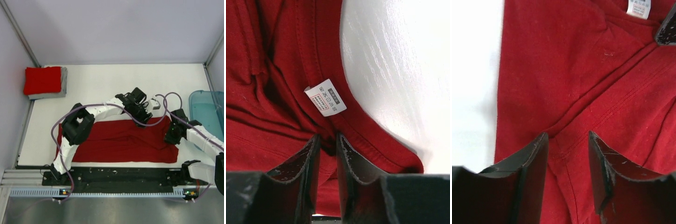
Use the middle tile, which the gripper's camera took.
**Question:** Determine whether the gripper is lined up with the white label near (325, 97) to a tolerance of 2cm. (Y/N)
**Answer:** N

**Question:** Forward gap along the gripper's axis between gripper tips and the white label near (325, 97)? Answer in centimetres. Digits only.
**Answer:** 0.7

